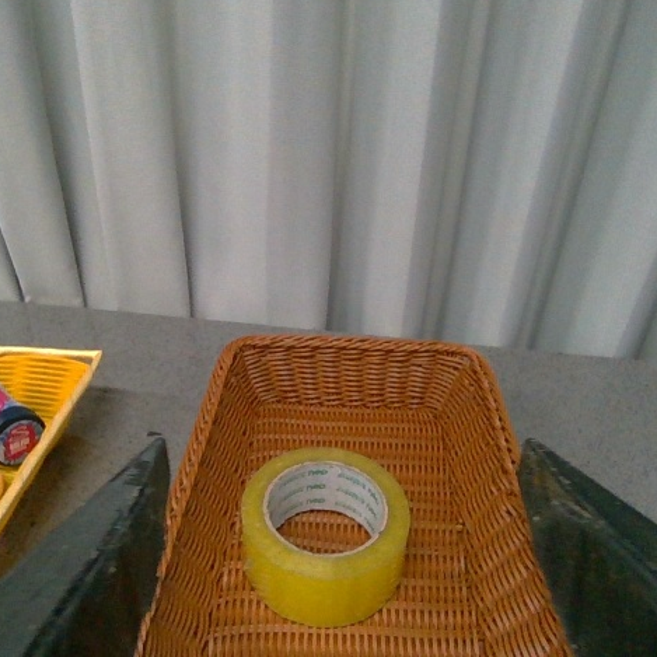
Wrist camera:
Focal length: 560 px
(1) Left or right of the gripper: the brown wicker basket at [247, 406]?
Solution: left
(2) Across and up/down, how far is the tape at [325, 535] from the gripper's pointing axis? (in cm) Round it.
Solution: 2 right, 27 down
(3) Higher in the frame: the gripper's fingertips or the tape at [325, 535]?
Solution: the gripper's fingertips
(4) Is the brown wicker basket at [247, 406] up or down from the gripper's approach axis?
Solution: down
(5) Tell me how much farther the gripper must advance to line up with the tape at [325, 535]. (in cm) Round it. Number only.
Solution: 20
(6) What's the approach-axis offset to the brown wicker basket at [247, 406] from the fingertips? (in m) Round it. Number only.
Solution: 0.33
